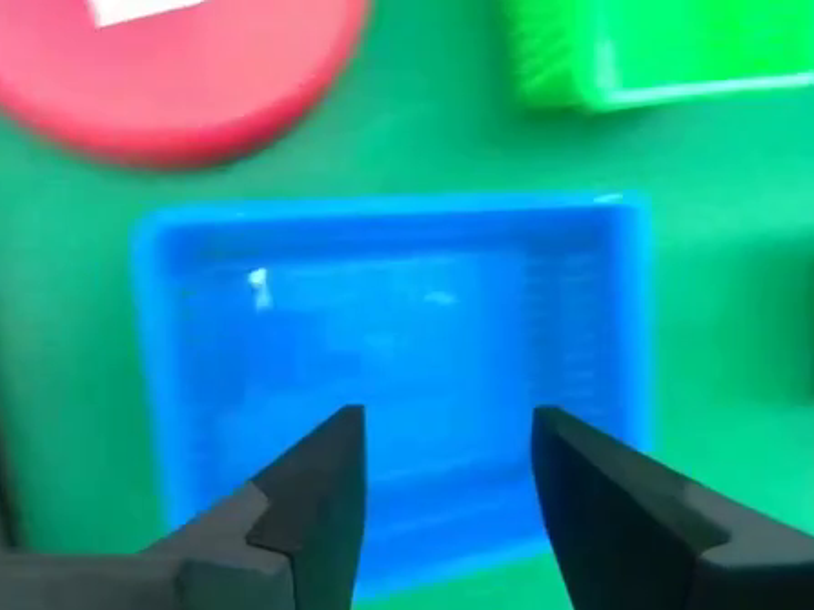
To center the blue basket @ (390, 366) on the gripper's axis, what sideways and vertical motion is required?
0.5 in left, then 1.6 in down

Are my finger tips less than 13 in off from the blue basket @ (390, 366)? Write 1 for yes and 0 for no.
1

